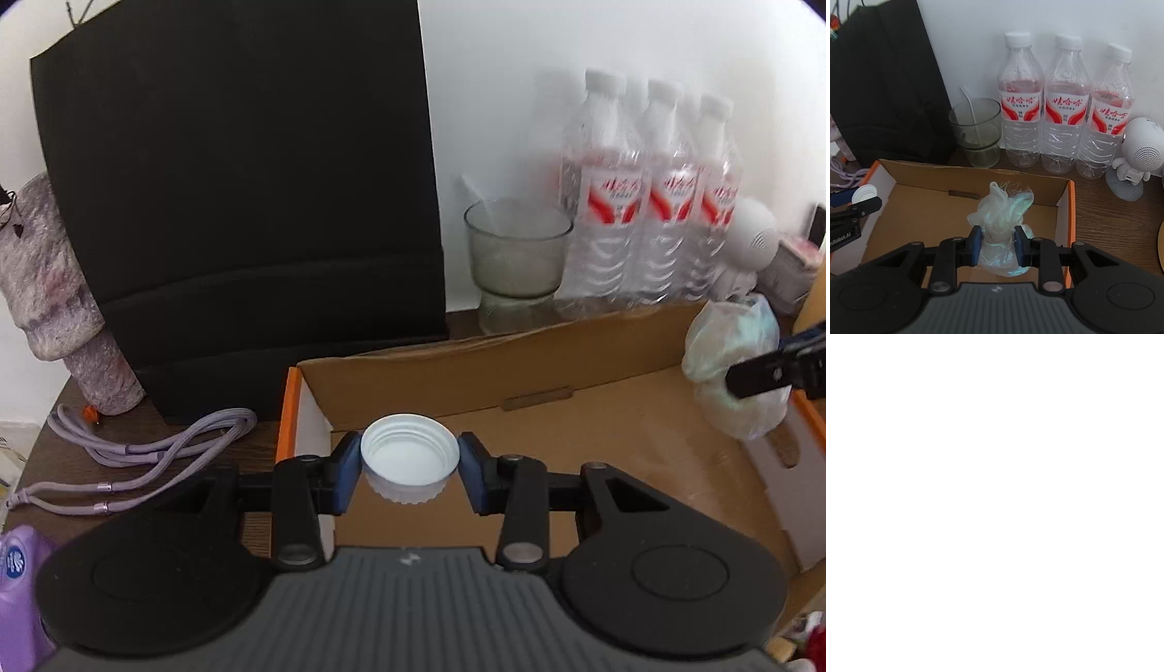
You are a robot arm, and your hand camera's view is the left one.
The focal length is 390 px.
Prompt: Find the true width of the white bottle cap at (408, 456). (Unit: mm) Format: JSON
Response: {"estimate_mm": 33}

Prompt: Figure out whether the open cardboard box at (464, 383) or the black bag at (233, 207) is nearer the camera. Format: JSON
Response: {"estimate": "black bag"}

